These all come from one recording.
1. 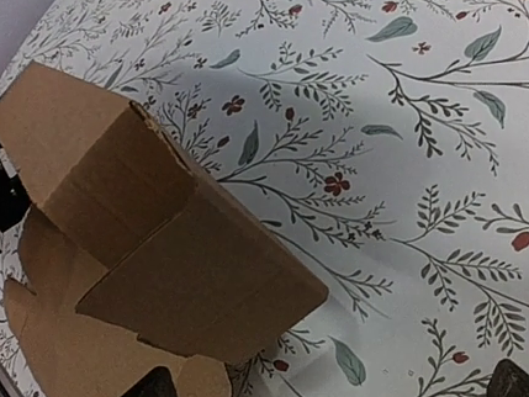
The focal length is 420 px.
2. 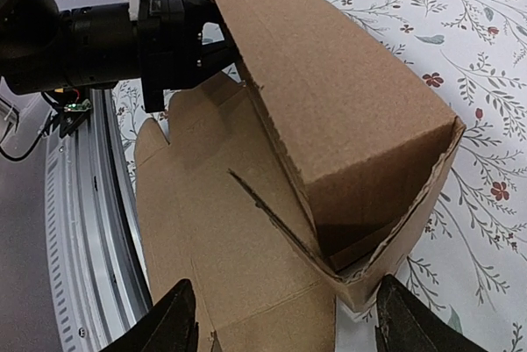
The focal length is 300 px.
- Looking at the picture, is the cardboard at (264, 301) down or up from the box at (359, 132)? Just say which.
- down
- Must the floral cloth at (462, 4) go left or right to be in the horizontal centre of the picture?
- left
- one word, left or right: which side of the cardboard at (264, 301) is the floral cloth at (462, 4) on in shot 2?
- right
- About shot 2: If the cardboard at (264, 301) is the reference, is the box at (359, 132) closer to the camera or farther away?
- closer
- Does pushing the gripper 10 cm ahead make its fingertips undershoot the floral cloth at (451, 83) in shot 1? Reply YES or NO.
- YES
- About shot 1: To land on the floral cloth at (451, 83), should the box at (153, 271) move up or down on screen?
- up
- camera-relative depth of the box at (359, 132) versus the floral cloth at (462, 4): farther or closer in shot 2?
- closer
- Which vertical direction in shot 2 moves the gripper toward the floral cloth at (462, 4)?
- up
